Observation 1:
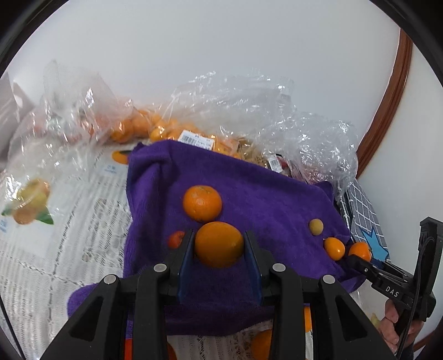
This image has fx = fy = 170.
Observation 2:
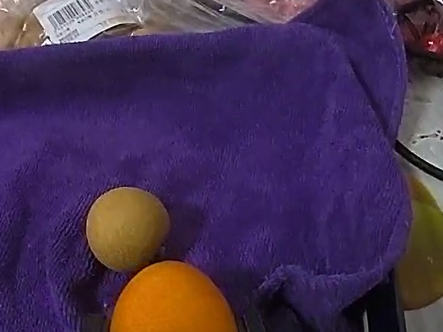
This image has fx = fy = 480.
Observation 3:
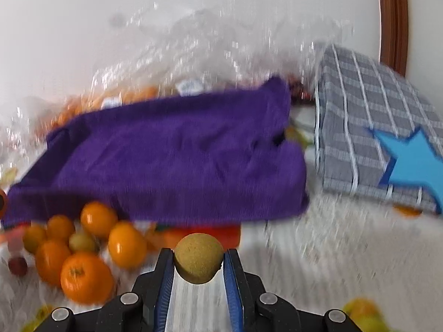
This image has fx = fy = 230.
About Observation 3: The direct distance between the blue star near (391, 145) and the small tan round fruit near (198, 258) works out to 26.2 cm.
